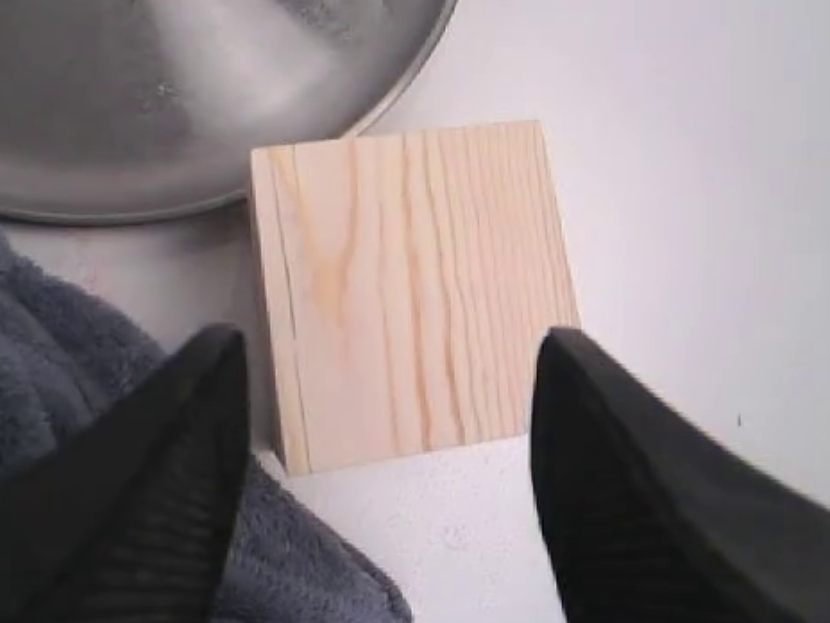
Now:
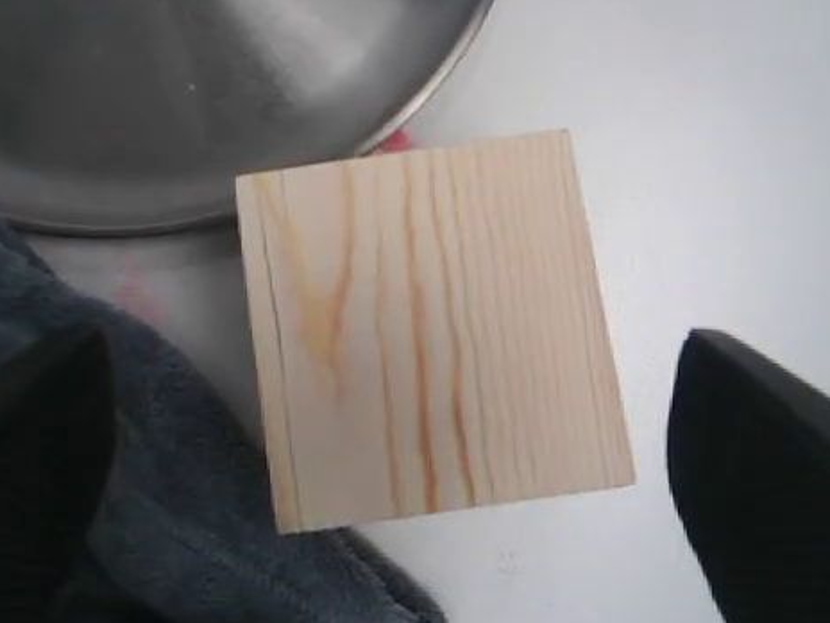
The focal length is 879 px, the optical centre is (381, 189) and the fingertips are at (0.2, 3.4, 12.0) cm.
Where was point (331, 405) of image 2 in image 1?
[338, 358]
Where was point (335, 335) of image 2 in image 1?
[342, 295]
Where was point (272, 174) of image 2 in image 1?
[284, 148]
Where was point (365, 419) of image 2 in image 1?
[369, 370]
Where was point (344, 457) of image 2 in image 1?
[350, 404]
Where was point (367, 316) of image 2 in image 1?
[371, 278]
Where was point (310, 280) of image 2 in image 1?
[320, 244]
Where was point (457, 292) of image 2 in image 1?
[448, 258]
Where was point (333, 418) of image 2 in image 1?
[340, 369]
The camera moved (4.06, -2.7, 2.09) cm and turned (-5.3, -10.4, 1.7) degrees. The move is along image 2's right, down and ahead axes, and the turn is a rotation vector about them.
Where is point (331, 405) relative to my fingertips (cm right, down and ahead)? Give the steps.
Same point in image 1: (338, 358)
Lens distortion: small
With the camera's turn undone = (338, 358) rotated by (5.3, 10.4, -1.7) degrees = (502, 275)
Shift in x = 502 - 331 = 171 px
Pixels from centre = 502 - 381 = 121 px
Depth = (focal length × move right - pixels from centre × move ahead) / shift = (879 × 4.06 - 121 × 2.09) / 171 = (3568.74 - 252.89) / 171 = 3315.85 / 171 = 19.4 cm
Right of the camera = (x - centre x) × depth / focal length = (331 - 381) × 19.4 / 879 = -1.1 cm
Down from the camera = (y - centre y) × depth / focal length = (405 - 189) × 19.4 / 879 = 4.8 cm
From the fingertips = (right, down, depth) - fingertips = (-1.1, 4.8, 19.4) - (0.2, 3.4, 12.0) = (-1.3, 1.4, 7.4) cm
Between the fingers? no
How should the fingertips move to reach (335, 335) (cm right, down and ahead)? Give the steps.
Same point in image 1: (342, 295)
Lens distortion: small
With the camera's turn undone = (342, 295) rotated by (5.3, 10.4, -1.7) degrees = (504, 212)
Shift in x = 504 - 335 = 169 px
Pixels from centre = 504 - 381 = 123 px
Depth = (focal length × move right - pixels from centre × move ahead) / shift = (879 × 4.06 - 123 × 2.09) / 169 = (3568.74 - 257.07) / 169 = 3311.67 / 169 = 19.6 cm
Right of the camera = (x - centre x) × depth / focal length = (335 - 381) × 19.6 / 879 = -1.0 cm
Down from the camera = (y - centre y) × depth / focal length = (335 - 189) × 19.6 / 879 = 3.3 cm
From the fingertips = (right, down, depth) - fingertips = (-1.0, 3.3, 19.6) - (0.2, 3.4, 12.0) = (-1.2, -0.1, 7.6) cm
Between the fingers? no
